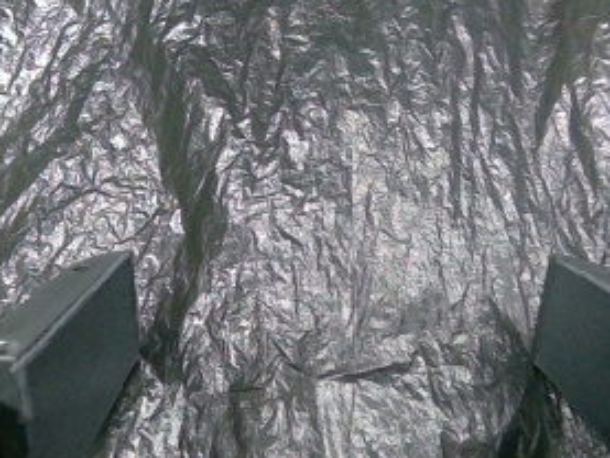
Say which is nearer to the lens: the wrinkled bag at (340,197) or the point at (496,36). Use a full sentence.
Comparing how far the wrinkled bag at (340,197) and the point at (496,36) are from the camera, the nearer is the wrinkled bag at (340,197).
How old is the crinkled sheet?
The photo can't show its age.
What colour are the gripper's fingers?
Dark grey or black.
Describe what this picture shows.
A shiny, heavily wrinkled sheet of material fills the view, with a gripper finger at the lower left and another at the lower right.
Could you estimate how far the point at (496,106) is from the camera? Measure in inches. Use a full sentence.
In camera coordinates, the point at (496,106) has a depth of 6.0 inches.
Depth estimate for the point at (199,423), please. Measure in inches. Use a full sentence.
The point at (199,423) lies at roughly 4.3 inches from the camera.
